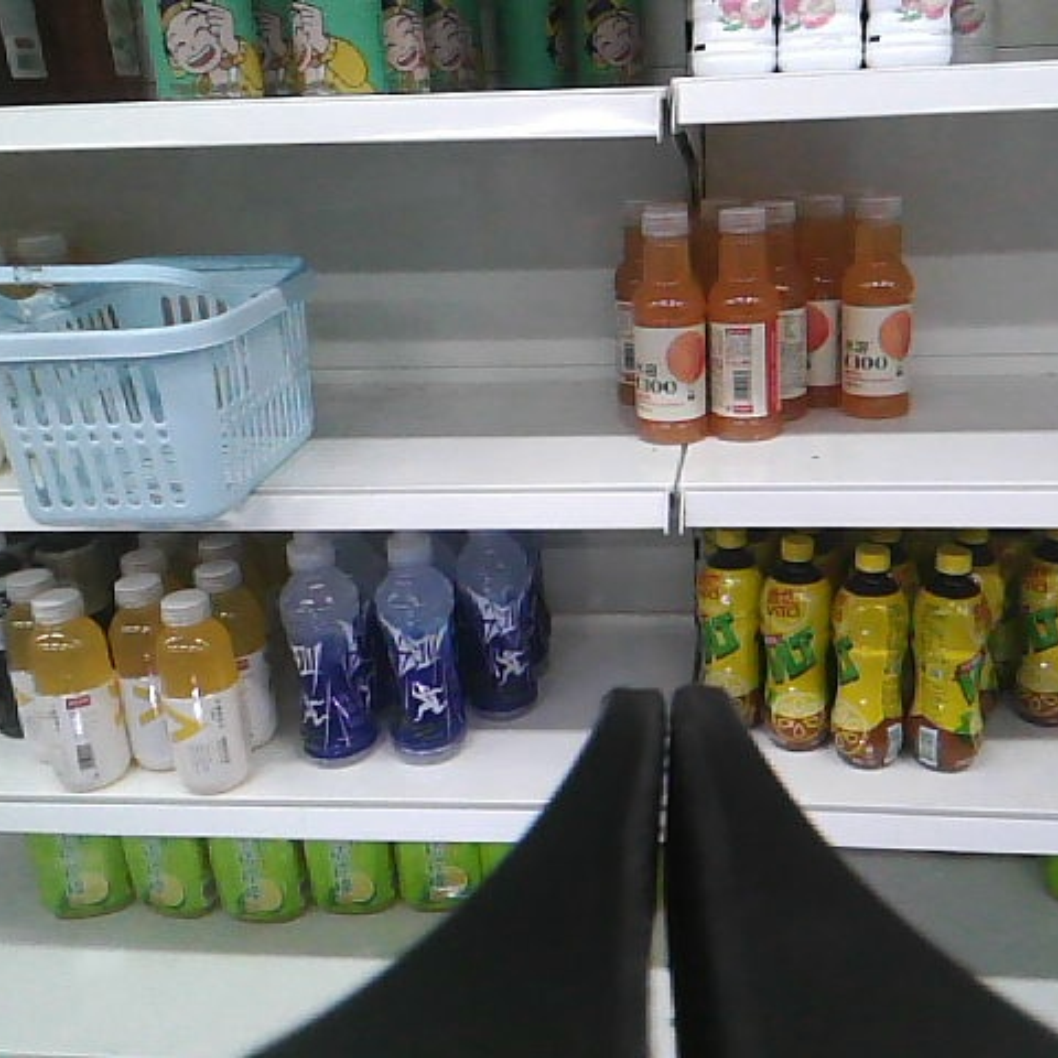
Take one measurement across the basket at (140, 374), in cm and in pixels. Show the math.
True size ≈ 19.0 cm
Edge pixels: (137, 261), (144, 523)
Apparent size = sqrt((144 - 137)^2 + (523 - 261)^2) = 262 px
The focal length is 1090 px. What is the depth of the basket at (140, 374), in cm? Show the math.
Distance = focal length * true size / apparent size = 1090 * 19.0 / 262 = 79.0 cm
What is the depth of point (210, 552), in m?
1.066
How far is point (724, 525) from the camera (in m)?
0.863
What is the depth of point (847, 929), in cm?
7.3
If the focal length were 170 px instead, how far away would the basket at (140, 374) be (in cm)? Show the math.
Distance = focal length * true size / apparent size = 170 * 19.0 / 262 = 12.3 cm
